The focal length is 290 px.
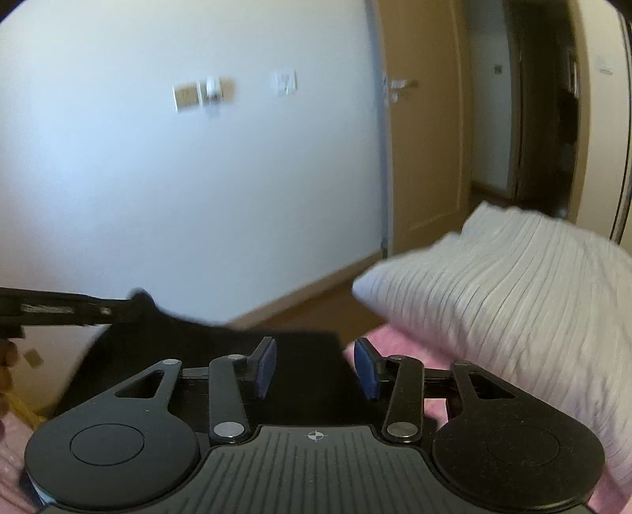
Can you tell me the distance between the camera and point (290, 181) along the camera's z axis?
1.29 m

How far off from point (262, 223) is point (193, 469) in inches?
51.44

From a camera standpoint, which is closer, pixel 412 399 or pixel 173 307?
pixel 412 399

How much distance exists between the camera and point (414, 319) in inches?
17.15

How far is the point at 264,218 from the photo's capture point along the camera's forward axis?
1.30m

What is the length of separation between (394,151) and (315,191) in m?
0.53

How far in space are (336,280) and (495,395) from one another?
5.367 feet

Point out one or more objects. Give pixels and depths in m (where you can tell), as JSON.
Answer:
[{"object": "wooden door", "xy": [427, 138], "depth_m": 1.565}, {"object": "black garment", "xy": [197, 339]}, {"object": "pink sheet", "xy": [395, 340], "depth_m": 0.480}, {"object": "white striped pillow", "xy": [514, 297], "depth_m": 0.351}]

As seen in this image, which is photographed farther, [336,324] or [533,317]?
[336,324]

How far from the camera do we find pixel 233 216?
47.69 inches

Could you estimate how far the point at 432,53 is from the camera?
4.236ft

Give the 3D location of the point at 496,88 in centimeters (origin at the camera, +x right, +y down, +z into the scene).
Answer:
(170.9, -178.9, 186.9)

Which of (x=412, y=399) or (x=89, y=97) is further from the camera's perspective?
(x=89, y=97)

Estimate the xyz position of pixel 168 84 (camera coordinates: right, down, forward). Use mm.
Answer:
(-513, -731, 817)

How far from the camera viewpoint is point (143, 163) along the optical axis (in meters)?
0.91

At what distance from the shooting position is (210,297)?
4.276ft

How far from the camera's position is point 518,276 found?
1.276ft

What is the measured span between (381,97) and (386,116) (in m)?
0.13
